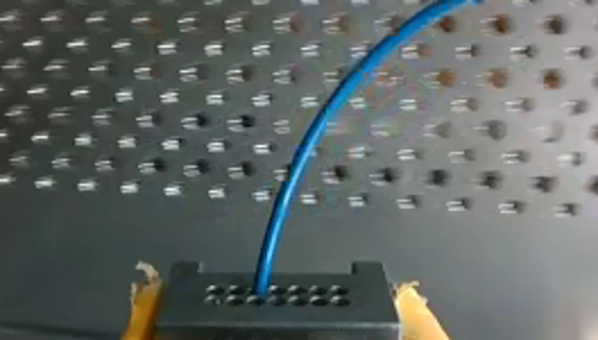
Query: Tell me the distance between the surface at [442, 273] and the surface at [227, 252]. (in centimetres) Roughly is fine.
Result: about 9cm
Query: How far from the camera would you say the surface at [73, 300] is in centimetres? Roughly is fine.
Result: about 31cm
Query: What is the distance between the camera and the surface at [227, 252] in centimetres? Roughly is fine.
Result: about 29cm
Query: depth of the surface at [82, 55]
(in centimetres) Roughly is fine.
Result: about 29cm
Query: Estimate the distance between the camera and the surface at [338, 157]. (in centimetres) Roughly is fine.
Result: about 28cm
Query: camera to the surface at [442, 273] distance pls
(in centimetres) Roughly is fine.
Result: about 28cm
